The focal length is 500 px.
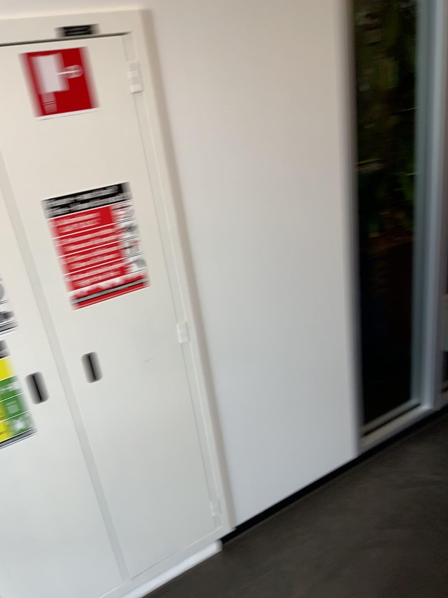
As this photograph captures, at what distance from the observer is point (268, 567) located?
5.66ft

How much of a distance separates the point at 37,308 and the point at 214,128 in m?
0.66

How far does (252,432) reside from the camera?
5.72 ft

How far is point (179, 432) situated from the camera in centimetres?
157

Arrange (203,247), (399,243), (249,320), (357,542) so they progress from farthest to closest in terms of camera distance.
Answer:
1. (399,243)
2. (357,542)
3. (249,320)
4. (203,247)

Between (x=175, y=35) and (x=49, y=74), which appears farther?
(x=175, y=35)

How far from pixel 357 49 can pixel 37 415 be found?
1.84 meters

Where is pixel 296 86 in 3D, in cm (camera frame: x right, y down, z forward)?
(21, -60, 144)

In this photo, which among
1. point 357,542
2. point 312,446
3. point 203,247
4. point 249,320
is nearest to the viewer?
point 203,247

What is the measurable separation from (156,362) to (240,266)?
15.1 inches

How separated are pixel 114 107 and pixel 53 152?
181 mm

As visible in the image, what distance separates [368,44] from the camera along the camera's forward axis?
204cm

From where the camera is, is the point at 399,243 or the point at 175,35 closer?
the point at 175,35

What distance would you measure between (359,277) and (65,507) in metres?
1.70

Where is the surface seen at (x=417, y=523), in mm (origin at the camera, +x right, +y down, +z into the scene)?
(707, 837, 1801)

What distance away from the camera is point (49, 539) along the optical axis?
142 cm

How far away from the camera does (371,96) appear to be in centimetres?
230

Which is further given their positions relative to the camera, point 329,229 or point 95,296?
point 329,229

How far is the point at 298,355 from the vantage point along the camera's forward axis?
1.75m

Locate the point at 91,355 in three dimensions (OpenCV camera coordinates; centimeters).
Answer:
(-35, 17, 133)

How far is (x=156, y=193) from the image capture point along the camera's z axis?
130 cm

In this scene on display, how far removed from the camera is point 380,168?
2.33m

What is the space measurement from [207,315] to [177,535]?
0.78 metres
